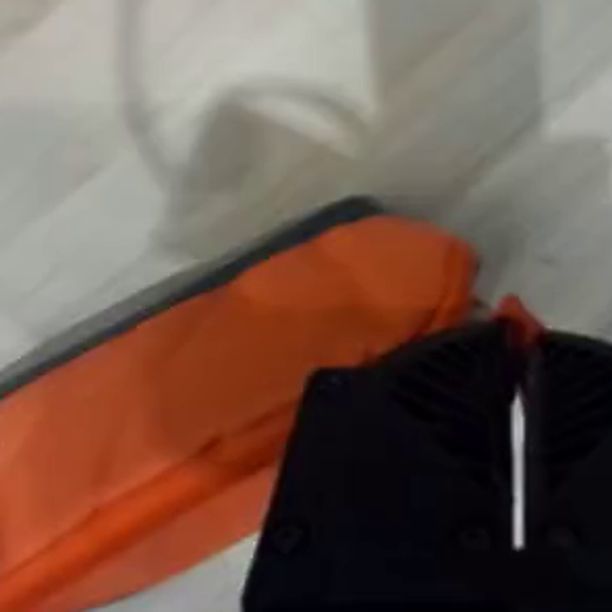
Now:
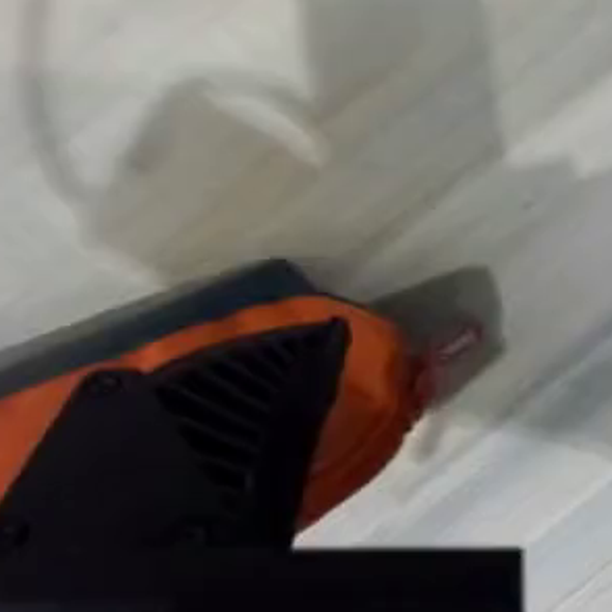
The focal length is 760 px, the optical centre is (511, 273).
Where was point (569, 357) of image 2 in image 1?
out of view
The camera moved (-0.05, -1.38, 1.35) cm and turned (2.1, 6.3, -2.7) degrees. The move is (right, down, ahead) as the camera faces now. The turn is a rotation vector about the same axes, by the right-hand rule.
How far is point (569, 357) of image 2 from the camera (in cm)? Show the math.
In image 1: out of view, so can't triangulate
Estimated depth ≈ 31.5 cm
